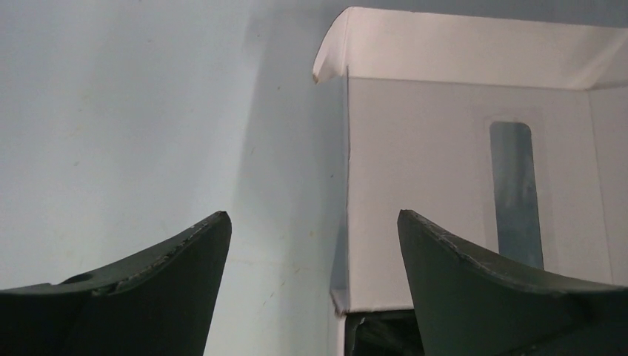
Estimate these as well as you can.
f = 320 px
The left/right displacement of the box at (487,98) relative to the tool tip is 0.175 metres to the right.
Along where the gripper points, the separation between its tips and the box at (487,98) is 0.186 metres.
